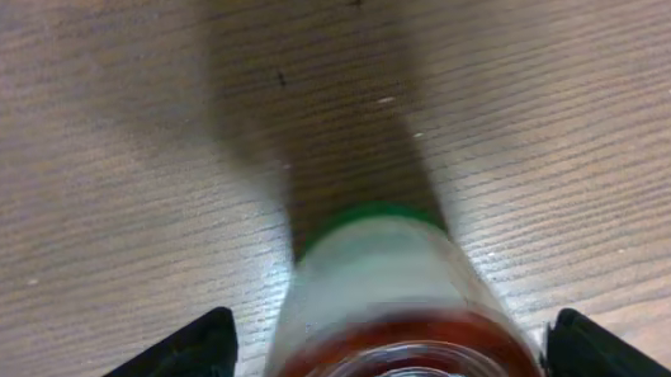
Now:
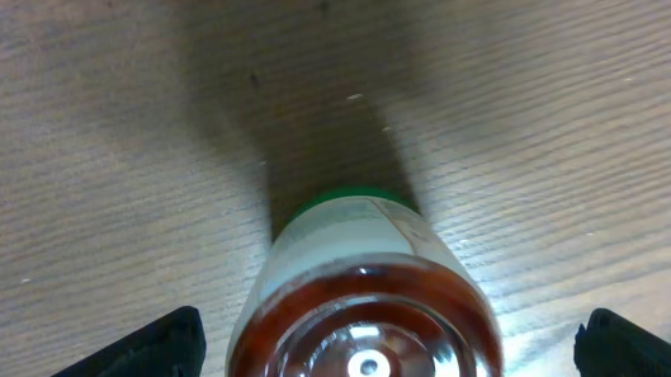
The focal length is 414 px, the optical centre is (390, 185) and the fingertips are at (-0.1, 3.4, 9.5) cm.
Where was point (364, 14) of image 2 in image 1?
[402, 11]
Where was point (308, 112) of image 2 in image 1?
[338, 114]
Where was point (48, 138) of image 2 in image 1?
[62, 134]
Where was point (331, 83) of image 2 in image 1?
[363, 84]
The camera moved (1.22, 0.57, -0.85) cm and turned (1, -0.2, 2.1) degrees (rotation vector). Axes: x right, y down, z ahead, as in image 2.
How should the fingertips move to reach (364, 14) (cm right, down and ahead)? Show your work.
In image 1: (402, 11)
Lens distortion: small
Without the rotation = (402, 11) rotated by (-1, 0.2, -2.1) degrees = (397, 19)
Parallax in x = 397 - 364 = 33 px
Pixels from centre = 397 - 390 = 7 px
Depth = (focal length * move right - pixels from centre * move ahead) / parallax = (414 * 1.22 - 7 * (-0.85)) / 33 = (505.08 - (-5.95)) / 33 = 511.03 / 33 = 15.5 cm
Right of the camera = (x - centre x) * depth / focal length = (364 - 390) * 15.5 / 414 = -1.0 cm
Down from the camera = (y - centre y) * depth / focal length = (14 - 185) * 15.5 / 414 = -6.4 cm
Offset = (right, down, depth) - fingertips = (-1.0, -6.4, 15.5) - (-0.1, 3.4, 9.5) = (-0.9, -9.8, 6.0) cm
Between the fingers? no
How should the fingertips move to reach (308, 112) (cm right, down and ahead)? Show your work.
In image 1: (338, 114)
Lens distortion: small
Without the rotation = (338, 114) rotated by (-1, 0.2, -2.1) degrees = (337, 123)
Parallax in x = 337 - 308 = 29 px
Pixels from centre = 337 - 390 = -53 px
Depth = (focal length * move right - pixels from centre * move ahead) / parallax = (414 * 1.22 - (-53) * (-0.85)) / 29 = (505.08 - 45.05) / 29 = 460.03 / 29 = 15.9 cm
Right of the camera = (x - centre x) * depth / focal length = (308 - 390) * 15.9 / 414 = -3.1 cm
Down from the camera = (y - centre y) * depth / focal length = (112 - 185) * 15.9 / 414 = -2.8 cm
Offset = (right, down, depth) - fingertips = (-3.1, -2.8, 15.9) - (-0.1, 3.4, 9.5) = (-3.0, -6.2, 6.4) cm
Between the fingers? no
